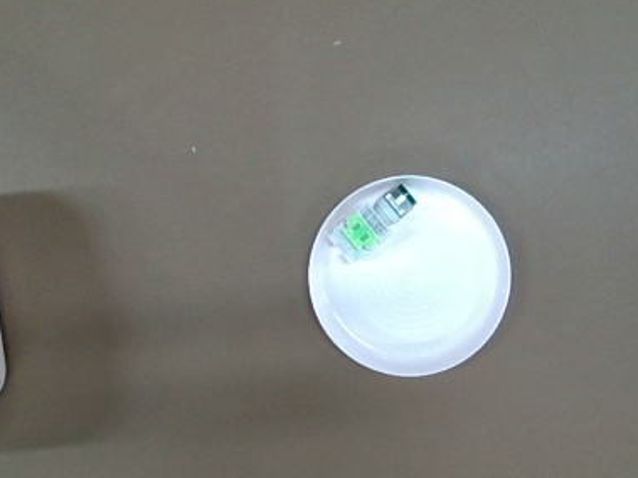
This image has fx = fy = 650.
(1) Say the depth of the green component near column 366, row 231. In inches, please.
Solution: 23.0
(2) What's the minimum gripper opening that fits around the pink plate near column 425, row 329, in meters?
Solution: 0.186
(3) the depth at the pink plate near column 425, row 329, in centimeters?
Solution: 61.4
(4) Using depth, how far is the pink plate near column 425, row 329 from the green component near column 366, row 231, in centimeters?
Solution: 11.0
